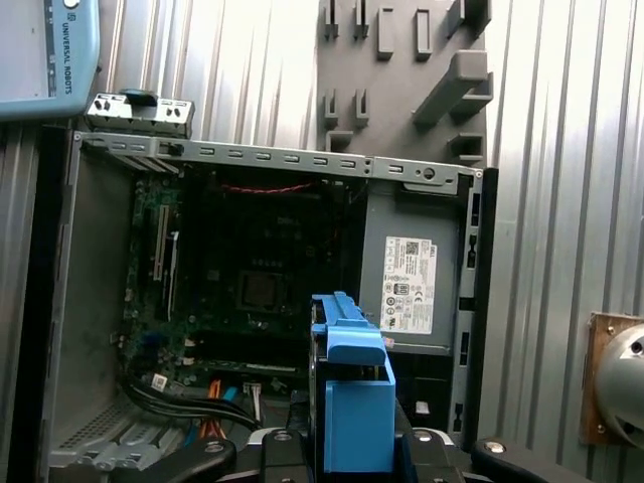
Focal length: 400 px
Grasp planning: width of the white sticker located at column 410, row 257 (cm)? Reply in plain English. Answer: For the white sticker located at column 410, row 257, the width is 4.2cm.
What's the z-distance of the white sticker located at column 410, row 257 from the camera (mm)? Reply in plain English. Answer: The estimated depth of the white sticker located at column 410, row 257 from the camera is 326mm.
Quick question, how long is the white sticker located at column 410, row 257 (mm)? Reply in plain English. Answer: In real life, the white sticker located at column 410, row 257 is about 76mm long.
